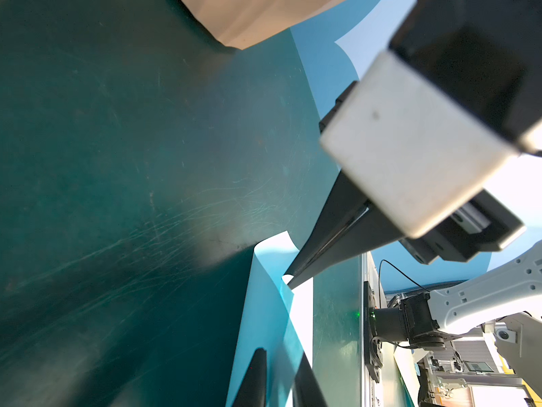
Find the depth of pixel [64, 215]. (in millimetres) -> ~89 millimetres.
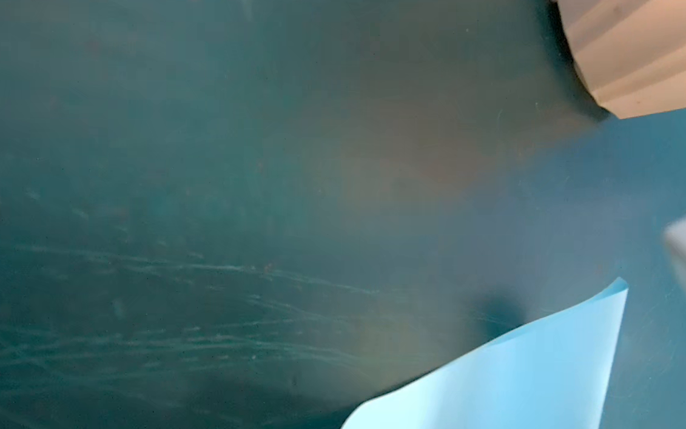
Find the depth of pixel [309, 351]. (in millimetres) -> ~94 millimetres.
